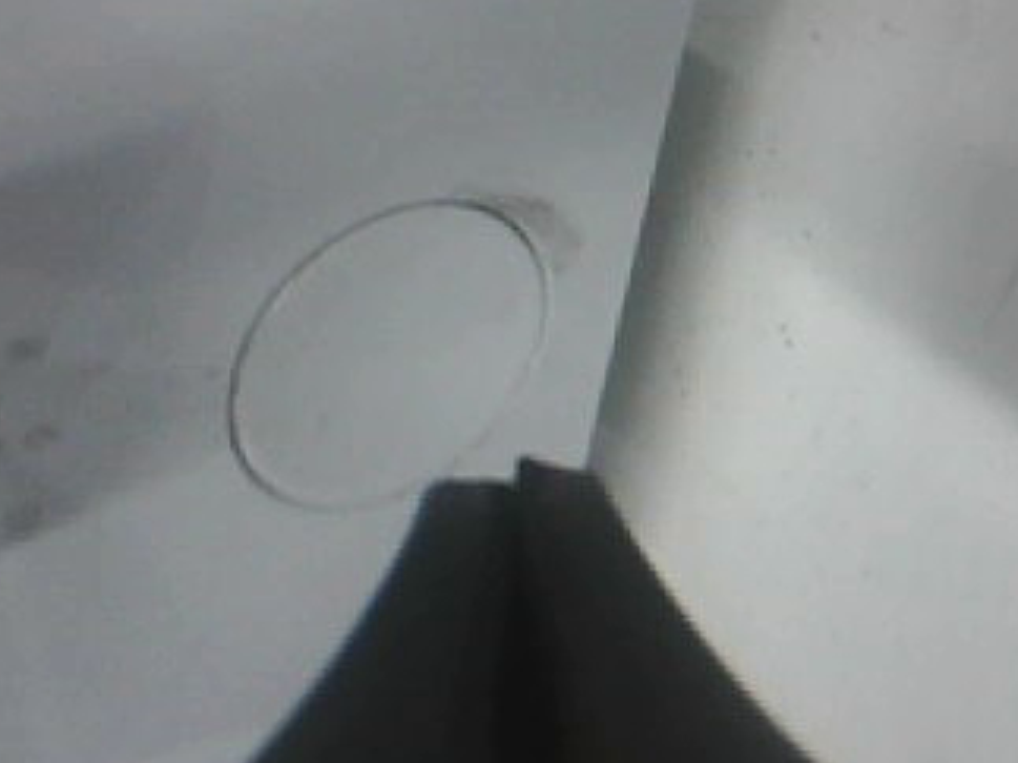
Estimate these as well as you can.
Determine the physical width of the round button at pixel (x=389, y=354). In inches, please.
1.4 in
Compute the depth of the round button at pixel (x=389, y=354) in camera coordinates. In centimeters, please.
15.4 cm
